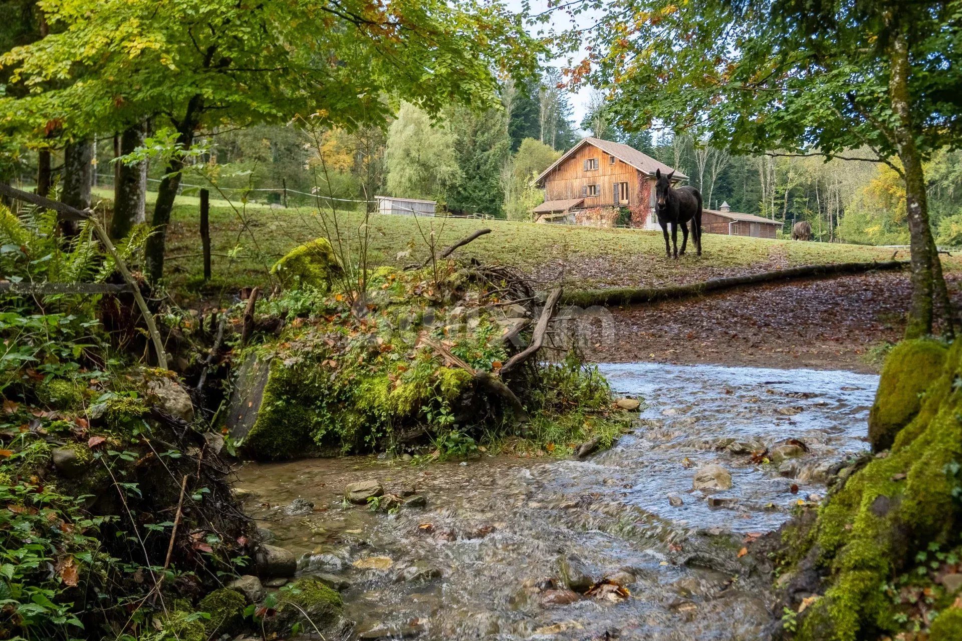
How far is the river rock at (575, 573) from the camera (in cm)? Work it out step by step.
Edge pixels: (558, 557), (588, 590)
Physical size ≈ 25.5 cm
Size in pixels = √((588 − 558)² + (590 − 557)²) = 45 px
Focal length ≈ 600 px
Depth = focal length × physical size ÷ size in pixels = 600 × 25.5 ÷ 45 = 340.0 cm
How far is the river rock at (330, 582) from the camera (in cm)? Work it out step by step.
Edge pixels: (310, 573), (349, 587)
Physical size ≈ 23.8 cm
Size in pixels = √((349 − 310)² + (587 − 573)²) = 41 px
Depth = focal length × physical size ÷ size in pixels = 600 × 23.8 ÷ 41 = 348.3 cm
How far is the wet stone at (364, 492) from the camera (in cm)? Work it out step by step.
Edge pixels: (344, 495), (383, 489)
Physical size ≈ 32.9 cm
Size in pixels = √((383 − 344)² + (495 − 489)²) = 39 px
Depth = focal length × physical size ÷ size in pixels = 600 × 32.9 ÷ 39 = 506.2 cm
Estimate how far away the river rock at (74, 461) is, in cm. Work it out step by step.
Edge pixels: (51, 456), (91, 456)
Physical size ≈ 18.9 cm
Size in pixels = 91 − 51 = 40 px
Depth = focal length × physical size ÷ size in pixels = 600 × 18.9 ÷ 40 = 283.5 cm
